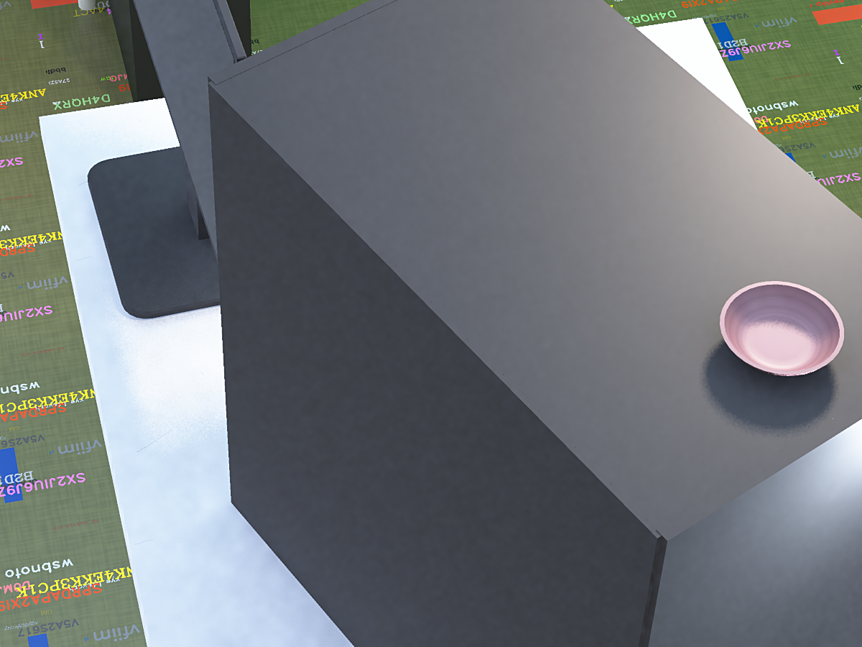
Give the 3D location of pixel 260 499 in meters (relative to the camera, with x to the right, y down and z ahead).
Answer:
(-0.150, 0.154, 2.043)

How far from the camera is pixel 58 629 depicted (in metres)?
3.00

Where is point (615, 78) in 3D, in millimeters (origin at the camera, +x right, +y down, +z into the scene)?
(139, -183, 1742)

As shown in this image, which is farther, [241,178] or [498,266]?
[241,178]

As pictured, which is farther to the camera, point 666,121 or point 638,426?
point 666,121

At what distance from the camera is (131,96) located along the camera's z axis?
12.014 feet

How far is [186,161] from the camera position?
2.21m

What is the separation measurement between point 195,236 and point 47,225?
1206 millimetres

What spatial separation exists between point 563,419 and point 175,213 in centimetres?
90.0

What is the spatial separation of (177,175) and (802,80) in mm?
1628

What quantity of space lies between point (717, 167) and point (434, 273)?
23.3 centimetres

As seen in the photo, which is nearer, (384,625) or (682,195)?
(682,195)

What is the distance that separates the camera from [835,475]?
1563 millimetres

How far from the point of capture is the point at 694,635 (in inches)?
62.49

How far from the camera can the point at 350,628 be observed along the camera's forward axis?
6.569ft

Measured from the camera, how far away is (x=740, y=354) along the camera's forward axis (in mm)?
1549

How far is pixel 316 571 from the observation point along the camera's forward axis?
2.01 m
